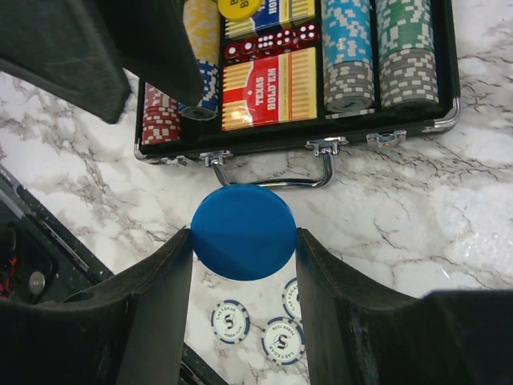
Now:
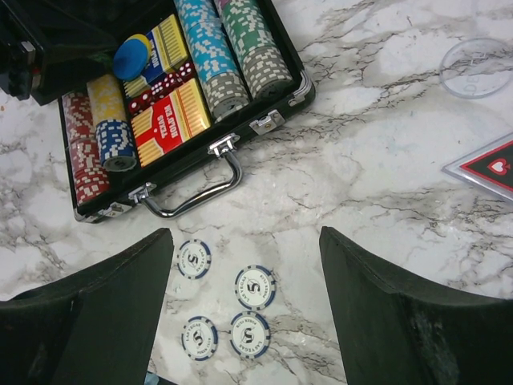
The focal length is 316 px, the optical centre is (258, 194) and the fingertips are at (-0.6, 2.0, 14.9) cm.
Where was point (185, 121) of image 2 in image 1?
[289, 96]
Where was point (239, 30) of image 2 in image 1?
[398, 14]
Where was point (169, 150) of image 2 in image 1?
[260, 123]
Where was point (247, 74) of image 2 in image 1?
[386, 75]
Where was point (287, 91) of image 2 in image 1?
[428, 116]
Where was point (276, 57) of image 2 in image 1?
[431, 68]
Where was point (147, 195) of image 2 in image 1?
[221, 163]
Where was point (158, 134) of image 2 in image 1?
[252, 98]
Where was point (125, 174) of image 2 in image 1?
[202, 131]
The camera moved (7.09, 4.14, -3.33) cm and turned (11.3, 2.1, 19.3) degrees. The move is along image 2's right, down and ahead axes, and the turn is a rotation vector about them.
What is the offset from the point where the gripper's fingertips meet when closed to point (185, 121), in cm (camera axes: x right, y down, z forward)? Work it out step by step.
Same point in image 1: (289, 96)
Lens distortion: small
With the camera's turn undone = (289, 96) rotated by (-11.3, -2.1, -19.3) degrees = (254, 158)
Shift in x = 254 - 185 = 69 px
Pixels from centre = 254 - 258 = -4 px
Depth = (focal length * move right - pixels from centre * move ahead) / shift = (316 * 7.09 - (-4) * (-3.33)) / 69 = (2240.44 - 13.32) / 69 = 2227.12 / 69 = 32.3 cm
Right of the camera = (x - centre x) * depth / focal length = (185 - 258) * 32.3 / 316 = -7.5 cm
Down from the camera = (y - centre y) * depth / focal length = (121 - 194) * 32.3 / 316 = -7.5 cm
Offset = (right, down, depth) - fingertips = (-7.5, -7.5, 32.3) - (-0.6, 2.0, 14.9) = (-6.9, -9.5, 17.4) cm
Would closing now pinch that exact spot? no
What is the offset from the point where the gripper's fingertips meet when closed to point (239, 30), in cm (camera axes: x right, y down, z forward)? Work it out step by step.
Same point in image 1: (398, 14)
Lens distortion: small
With the camera's turn undone = (398, 14) rotated by (-11.3, -2.1, -19.3) degrees = (322, 60)
Shift in x = 322 - 239 = 83 px
Pixels from centre = 322 - 258 = 64 px
Depth = (focal length * move right - pixels from centre * move ahead) / shift = (316 * 7.09 - 64 * (-3.33)) / 83 = (2240.44 - (-213.12)) / 83 = 2453.56 / 83 = 29.6 cm
Right of the camera: about -1.8 cm
Down from the camera: about -15.6 cm
Offset = (right, down, depth) - fingertips = (-1.8, -15.6, 29.6) - (-0.6, 2.0, 14.9) = (-1.2, -17.6, 14.7) cm
Would closing now pinch that exact spot? no
